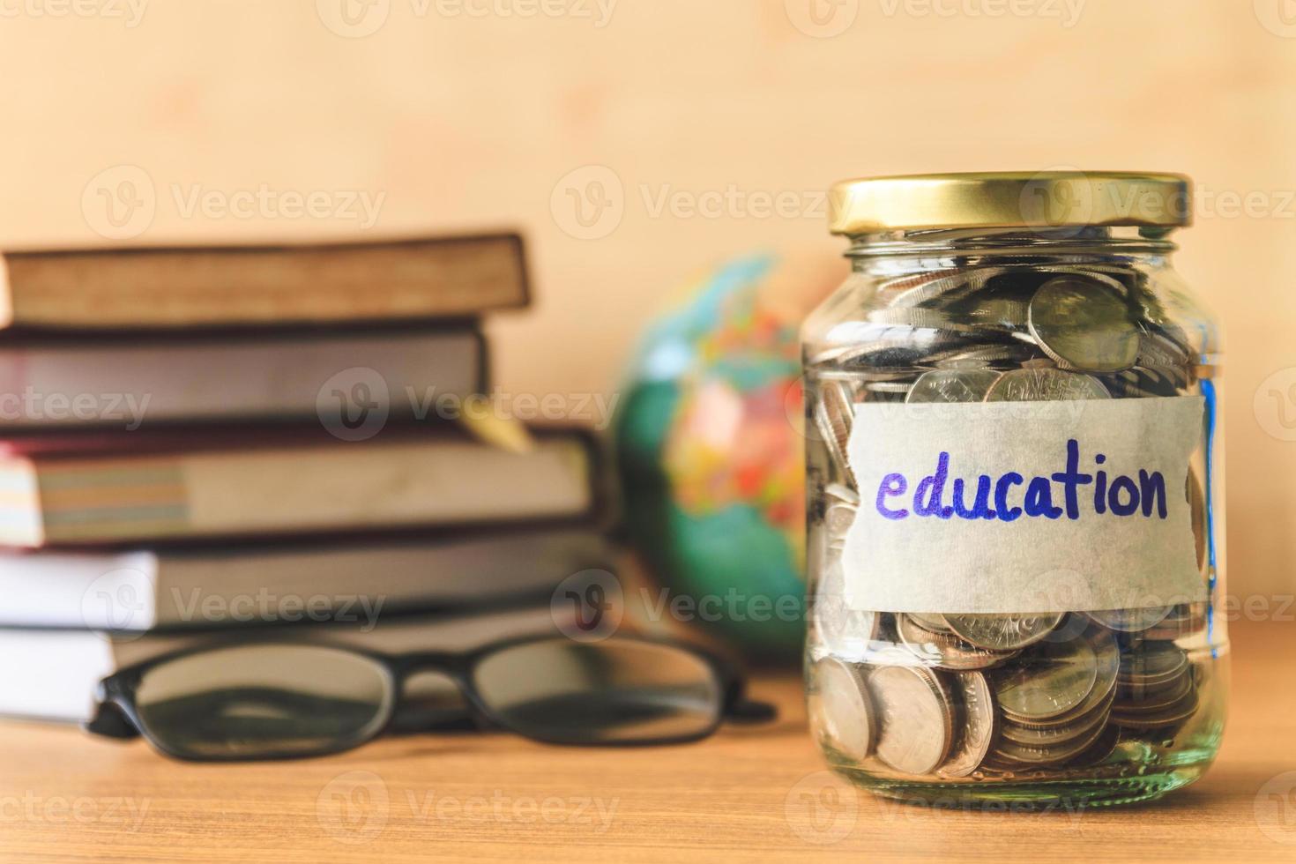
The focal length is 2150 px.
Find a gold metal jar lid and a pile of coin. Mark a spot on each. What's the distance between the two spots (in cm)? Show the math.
Gold metal jar lid: pixel (1009, 200), depth ≈ 37.8 cm
Pile of coin: pixel (984, 656), depth ≈ 38.3 cm
Difference in the image plane ≈ 8.1 cm
Depth difference = 38.3 - 37.8 = 0.5 cm
Total distance = sqrt(difference in the image plane^2 + depth difference^2) = sqrt(8.1^2 + 0.5^2) = 8.1 cm
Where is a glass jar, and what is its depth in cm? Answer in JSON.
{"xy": [1015, 494], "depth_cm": 38.5}
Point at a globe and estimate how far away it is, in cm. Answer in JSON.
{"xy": [726, 449], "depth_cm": 53.3}
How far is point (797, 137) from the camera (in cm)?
64.3
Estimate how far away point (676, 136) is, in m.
0.647
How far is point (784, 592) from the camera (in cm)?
53.4
